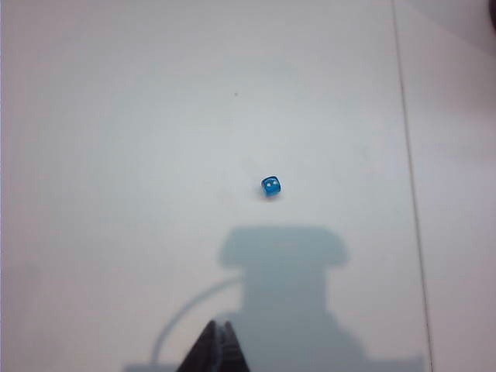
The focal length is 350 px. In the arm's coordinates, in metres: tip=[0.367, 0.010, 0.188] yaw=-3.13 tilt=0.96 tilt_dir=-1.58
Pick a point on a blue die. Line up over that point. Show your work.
Blue die: pixel (271, 185)
Going straight down, the gripper lands at: (231, 332)
Error right in the image ≈ 0.025 m
Error up in the image ≈ 0.099 m
Image right, in the arm's axes = (cos(yaw), sin(yaw)) = (cos(-3.13), sin(-3.13)) = (-1.000, -0.012)
Image up, in the arm's axes = (-sin(yaw), cos(yaw)) = (0.012, -1.000)
Move = error right · image right + error up · image up = 0.025 · (-1.000, -0.012) + 0.099 · (0.012, -1.000) = (-0.024, -0.099) m
Goal = tip + move = (0.367, 0.010) + (-0.024, -0.099) = (0.343, -0.089) m
Length of the move = √((-0.024)² + (-0.099)²) = 0.102 m
Lined up before the move (within 0.02 m)? 0.102 ≥ 0.02, so no
